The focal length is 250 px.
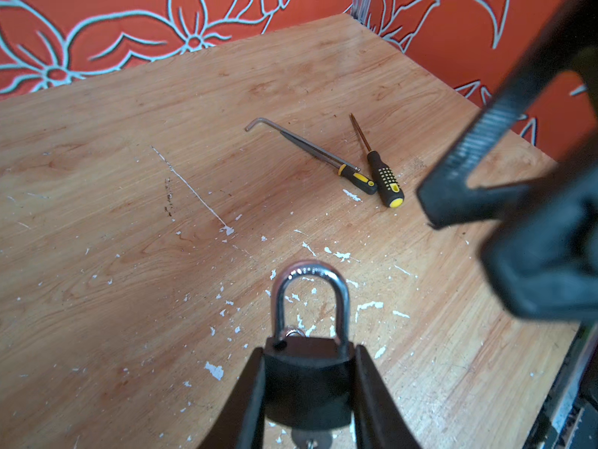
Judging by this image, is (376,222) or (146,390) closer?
(146,390)

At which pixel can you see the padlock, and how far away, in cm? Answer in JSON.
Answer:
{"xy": [307, 385], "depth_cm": 8.4}

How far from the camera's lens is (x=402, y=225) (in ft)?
1.126

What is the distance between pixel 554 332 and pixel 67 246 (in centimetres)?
56.7

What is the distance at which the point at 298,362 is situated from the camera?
0.085 m

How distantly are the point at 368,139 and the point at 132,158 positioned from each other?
357mm

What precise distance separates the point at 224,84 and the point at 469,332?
1.663 ft

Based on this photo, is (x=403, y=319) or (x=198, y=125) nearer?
(x=403, y=319)

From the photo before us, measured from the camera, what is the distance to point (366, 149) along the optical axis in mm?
407

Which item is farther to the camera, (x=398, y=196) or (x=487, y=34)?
(x=487, y=34)

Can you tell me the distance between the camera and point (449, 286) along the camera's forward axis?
30.8 centimetres

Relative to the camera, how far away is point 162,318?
262 mm

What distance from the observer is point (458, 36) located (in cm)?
53.4

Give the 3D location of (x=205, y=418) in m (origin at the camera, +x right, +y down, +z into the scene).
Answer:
(-0.082, 0.158, 0.228)

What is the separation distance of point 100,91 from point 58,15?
10.1cm

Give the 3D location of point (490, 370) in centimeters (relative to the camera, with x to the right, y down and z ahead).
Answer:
(20.4, 14.6, 26.7)

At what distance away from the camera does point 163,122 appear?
0.390 meters

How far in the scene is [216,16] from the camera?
0.494 m
